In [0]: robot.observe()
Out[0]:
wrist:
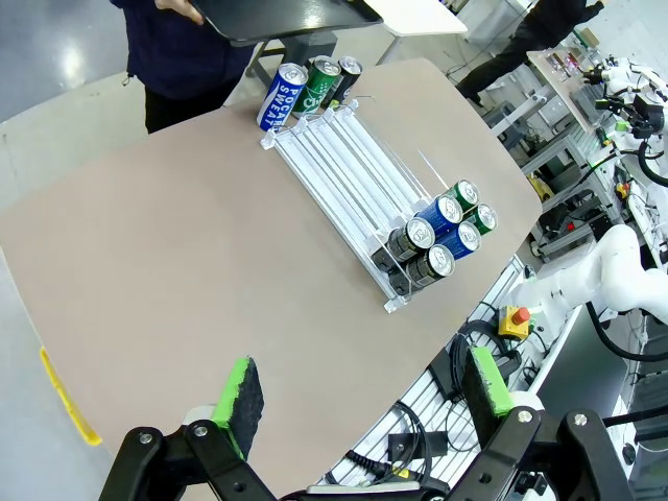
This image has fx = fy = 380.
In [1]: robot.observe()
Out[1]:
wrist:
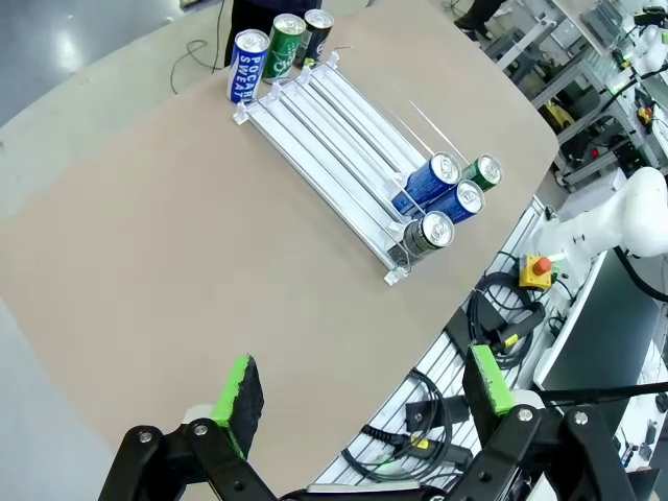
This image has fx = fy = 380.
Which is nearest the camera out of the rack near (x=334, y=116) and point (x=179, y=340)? point (x=179, y=340)
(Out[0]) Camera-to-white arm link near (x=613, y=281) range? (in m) 0.706
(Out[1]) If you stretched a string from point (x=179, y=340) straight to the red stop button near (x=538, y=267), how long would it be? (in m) 0.770
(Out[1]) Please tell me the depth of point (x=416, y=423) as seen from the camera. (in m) 0.693
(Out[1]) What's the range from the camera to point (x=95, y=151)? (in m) 0.500
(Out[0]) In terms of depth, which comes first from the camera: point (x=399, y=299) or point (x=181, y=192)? point (x=181, y=192)
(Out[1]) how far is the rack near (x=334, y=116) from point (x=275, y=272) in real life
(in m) 0.304
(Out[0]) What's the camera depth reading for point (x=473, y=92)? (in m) 2.537
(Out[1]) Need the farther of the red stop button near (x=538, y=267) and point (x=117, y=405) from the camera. red stop button near (x=538, y=267)
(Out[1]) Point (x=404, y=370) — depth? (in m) 0.572
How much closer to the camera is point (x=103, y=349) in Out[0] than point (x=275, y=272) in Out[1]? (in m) 0.120
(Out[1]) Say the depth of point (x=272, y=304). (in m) 0.534
